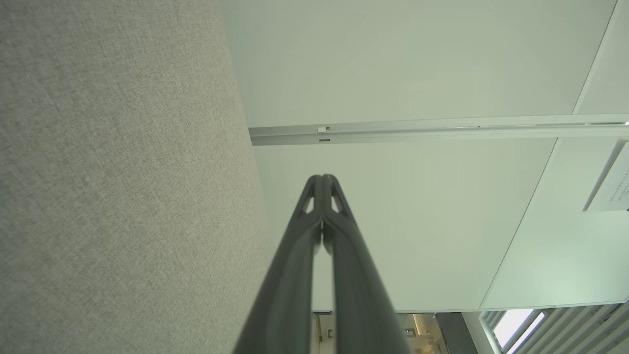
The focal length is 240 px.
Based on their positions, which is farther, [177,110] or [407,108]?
[407,108]

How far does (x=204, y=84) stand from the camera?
10.33 inches

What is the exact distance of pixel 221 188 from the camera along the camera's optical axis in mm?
292

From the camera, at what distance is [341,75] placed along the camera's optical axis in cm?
57.6

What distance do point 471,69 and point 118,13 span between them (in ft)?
2.11

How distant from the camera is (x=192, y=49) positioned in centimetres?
24.2

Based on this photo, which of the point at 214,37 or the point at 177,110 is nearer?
the point at 177,110

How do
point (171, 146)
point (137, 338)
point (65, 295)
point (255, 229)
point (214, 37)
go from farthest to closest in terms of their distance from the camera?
point (255, 229) > point (214, 37) > point (171, 146) > point (137, 338) > point (65, 295)

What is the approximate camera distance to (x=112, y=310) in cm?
14.3

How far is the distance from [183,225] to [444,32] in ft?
2.03

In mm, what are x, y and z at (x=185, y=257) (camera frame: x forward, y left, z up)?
(214, 118, -79)

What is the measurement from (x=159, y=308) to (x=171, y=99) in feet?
0.56

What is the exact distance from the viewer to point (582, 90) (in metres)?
0.53

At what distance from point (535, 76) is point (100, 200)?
775mm

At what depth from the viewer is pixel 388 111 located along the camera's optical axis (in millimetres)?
597

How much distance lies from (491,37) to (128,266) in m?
0.72

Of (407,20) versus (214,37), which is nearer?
(214,37)

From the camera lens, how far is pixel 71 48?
0.12 m

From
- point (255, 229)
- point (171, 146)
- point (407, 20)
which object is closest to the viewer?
point (171, 146)

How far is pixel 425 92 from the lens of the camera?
1.868 feet

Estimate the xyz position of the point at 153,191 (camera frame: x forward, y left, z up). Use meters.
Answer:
(0.180, 0.123, -0.016)

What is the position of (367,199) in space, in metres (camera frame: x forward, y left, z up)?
(0.773, -0.168, -0.094)

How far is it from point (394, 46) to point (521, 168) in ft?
1.65
